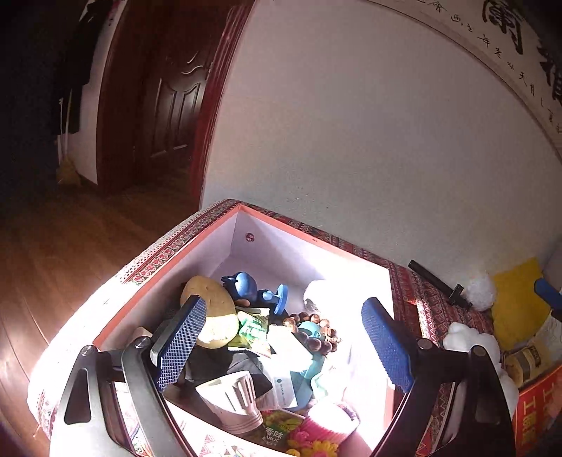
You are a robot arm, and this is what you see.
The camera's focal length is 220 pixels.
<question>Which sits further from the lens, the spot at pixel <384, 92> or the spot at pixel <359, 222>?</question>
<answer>I think the spot at pixel <359, 222>.</answer>
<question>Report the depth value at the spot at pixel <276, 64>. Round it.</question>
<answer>53 cm from the camera.</answer>
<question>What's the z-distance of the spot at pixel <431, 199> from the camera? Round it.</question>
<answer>Maybe 59 cm.</answer>
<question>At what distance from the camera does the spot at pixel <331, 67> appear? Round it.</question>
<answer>About 49 cm from the camera.</answer>
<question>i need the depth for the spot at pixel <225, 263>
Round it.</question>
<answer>Its depth is about 43 cm.</answer>
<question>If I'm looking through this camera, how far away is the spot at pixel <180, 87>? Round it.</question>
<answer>Its depth is about 123 cm.</answer>
